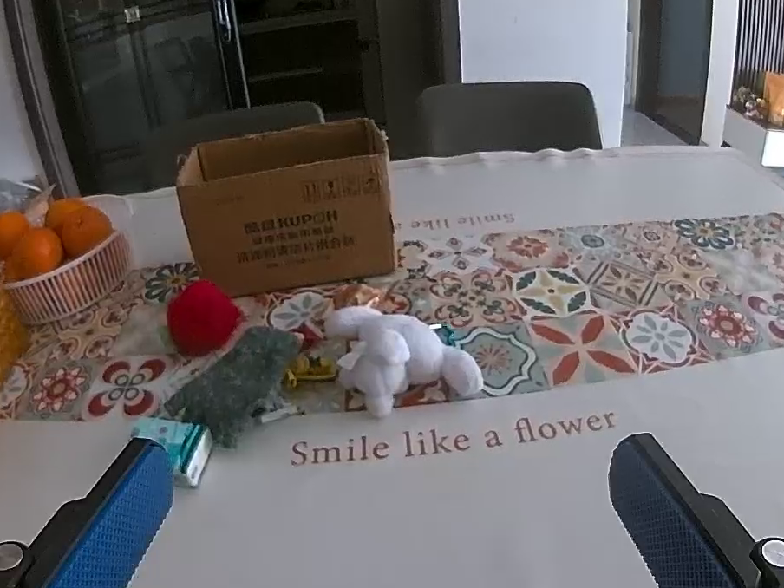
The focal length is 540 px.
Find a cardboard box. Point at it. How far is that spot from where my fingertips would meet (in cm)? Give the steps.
Where the fingertips would meet: at (394, 434), depth ≈ 12.9 cm
Cardboard box: at (292, 208), depth ≈ 56.9 cm
Forward = object depth − fingertip depth = 56.9 − 12.9 = 44.0 cm
Right of the fingertips ≈ -10.6 cm
Down from the fingertips ≈ -12.1 cm
Distance = √(forward² + right² + down²) = √(44.0² + (-10.6)² + (-12.1)²) = 46.8 cm
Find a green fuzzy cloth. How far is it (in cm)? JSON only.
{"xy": [219, 400], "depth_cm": 43.4}
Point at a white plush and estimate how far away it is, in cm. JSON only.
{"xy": [398, 353], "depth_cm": 43.7}
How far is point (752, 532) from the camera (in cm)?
30.8
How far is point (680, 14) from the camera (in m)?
3.06
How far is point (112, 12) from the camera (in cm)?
153.5
